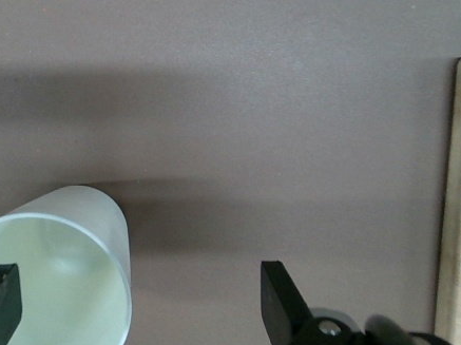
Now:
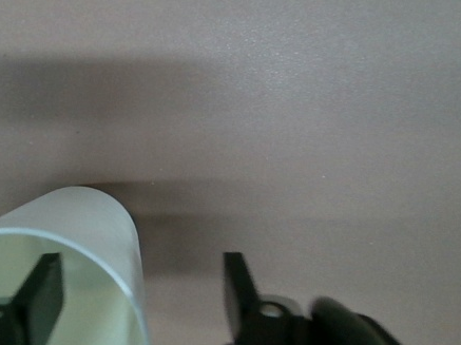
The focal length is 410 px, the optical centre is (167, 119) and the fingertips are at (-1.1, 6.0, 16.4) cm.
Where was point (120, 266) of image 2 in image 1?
[114, 249]
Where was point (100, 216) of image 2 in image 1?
[95, 206]
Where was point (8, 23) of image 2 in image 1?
[18, 53]
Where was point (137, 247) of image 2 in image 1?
[126, 235]
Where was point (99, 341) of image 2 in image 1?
[96, 308]
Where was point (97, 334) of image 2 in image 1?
[94, 304]
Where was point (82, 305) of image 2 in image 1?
[85, 280]
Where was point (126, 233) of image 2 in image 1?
[117, 223]
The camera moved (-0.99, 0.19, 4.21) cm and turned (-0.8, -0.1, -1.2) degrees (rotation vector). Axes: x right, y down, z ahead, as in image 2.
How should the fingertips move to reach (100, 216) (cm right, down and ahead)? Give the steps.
Match in image 1: (95, 206)
Lens distortion: small
Without the rotation = (95, 206) rotated by (0.8, 0.1, 1.2) degrees = (94, 198)
Parallax in y = 198 − 216 = -18 px
Pixels from centre = 198 − 119 = 79 px
Depth = (focal length × move down − pixels from centre × move ahead) / parallax = (410 × 0.19 − 79 × 4.21) / (-18) = (77.9 − 332.59) / (-18) = -254.69 / (-18) = 14.1 cm
Right of the camera = (x − centre x) × depth / focal length = (100 − 167) × 14.1 / 410 = -2.3 cm
Down from the camera = (y − centre y) × depth / focal length = (216 − 119) × 14.1 / 410 = 3.3 cm
Offset = (right, down, depth) − fingertips = (-2.3, 3.3, 14.1) − (-1.1, 6.0, 16.4) = (-1.2, -2.7, -2.3) cm
Between the fingers? no
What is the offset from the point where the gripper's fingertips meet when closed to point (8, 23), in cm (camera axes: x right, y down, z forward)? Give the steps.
Match in image 1: (18, 53)
Lens distortion: small
Without the rotation = (18, 53) rotated by (0.8, 0.1, 1.2) degrees = (20, 44)
Parallax in y = 44 − 23 = 21 px
Pixels from centre = 44 − 119 = -75 px
Depth = (focal length × move down − pixels from centre × move ahead) / parallax = (410 × 0.19 − (-75) × 4.21) / 21 = (77.9 − (-315.75)) / 21 = 393.65 / 21 = 18.7 cm
Right of the camera = (x − centre x) × depth / focal length = (8 − 167) × 18.7 / 410 = -7.3 cm
Down from the camera = (y − centre y) × depth / focal length = (23 − 119) × 18.7 / 410 = -4.4 cm
Offset = (right, down, depth) − fingertips = (-7.3, -4.4, 18.7) − (-1.1, 6.0, 16.4) = (-6.2, -10.4, 2.3) cm
Between the fingers? no
